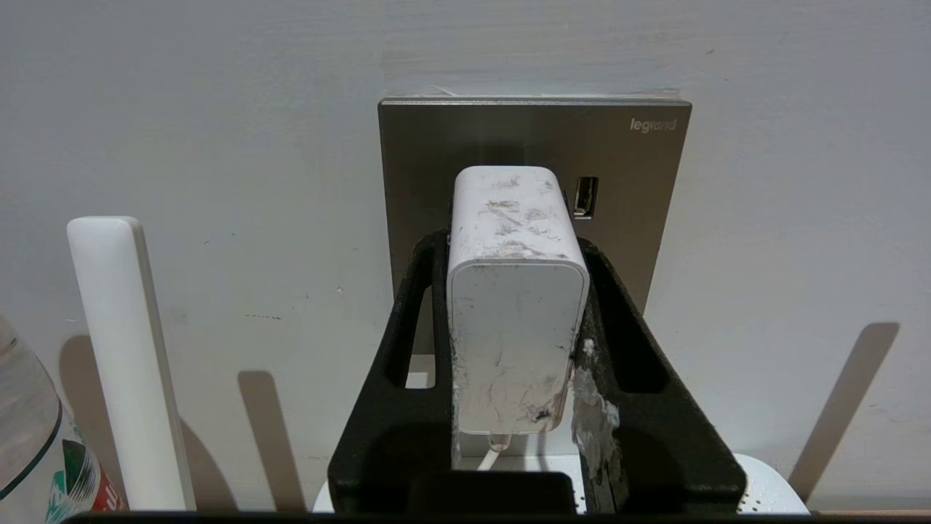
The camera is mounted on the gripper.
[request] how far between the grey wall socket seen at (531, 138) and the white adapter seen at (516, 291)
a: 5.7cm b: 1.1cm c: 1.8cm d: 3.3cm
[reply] a
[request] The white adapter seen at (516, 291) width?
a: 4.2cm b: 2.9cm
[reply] b
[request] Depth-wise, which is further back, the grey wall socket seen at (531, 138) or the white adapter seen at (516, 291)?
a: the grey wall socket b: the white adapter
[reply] a
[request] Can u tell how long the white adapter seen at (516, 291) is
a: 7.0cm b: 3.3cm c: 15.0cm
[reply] a
